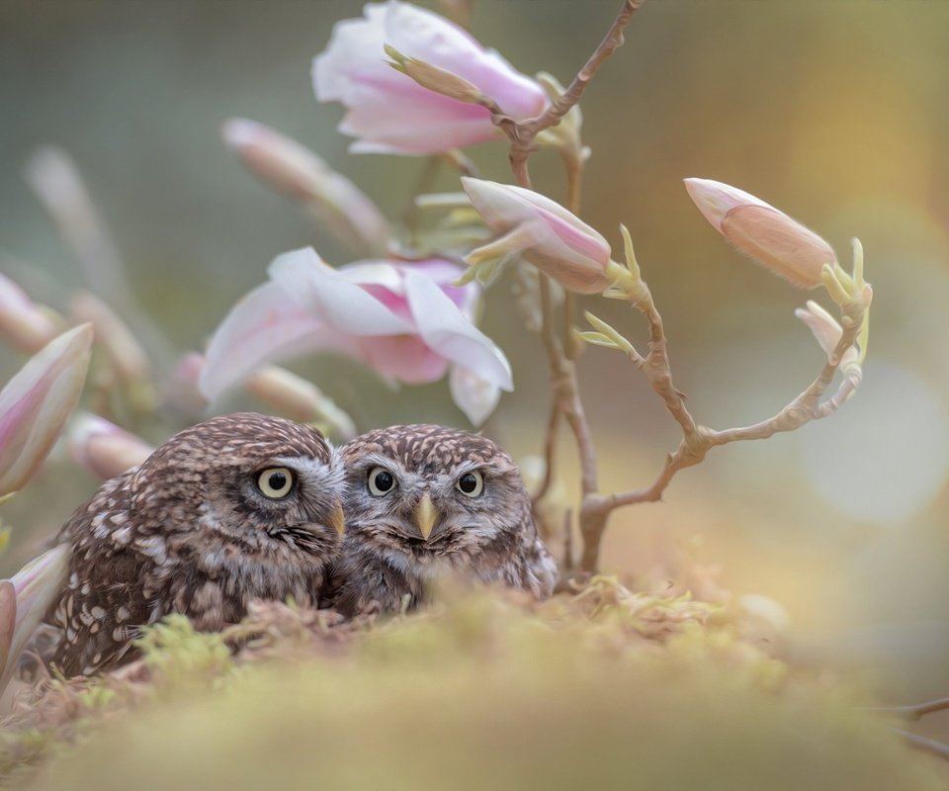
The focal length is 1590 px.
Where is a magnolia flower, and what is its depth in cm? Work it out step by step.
Position in the image: (360, 325)
Edges: (226, 316), (499, 349)
Size in pixels = √((499 - 226)² + (349 - 316)²) = 275 px
True size ≈ 13.4 cm
Depth = focal length × true size / size in pixels = 1590 × 13.4 / 275 = 77.5 cm
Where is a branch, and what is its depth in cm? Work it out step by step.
Position in the image: (707, 435)
Edges: (584, 498), (865, 316)
Size in pixels = √((865 - 584)² + (498 - 316)²) = 335 px
True size ≈ 14.1 cm
Depth = focal length × true size / size in pixels = 1590 × 14.1 / 335 = 66.9 cm
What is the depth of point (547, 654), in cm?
55.8
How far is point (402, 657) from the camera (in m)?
0.568
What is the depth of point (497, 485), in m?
0.808
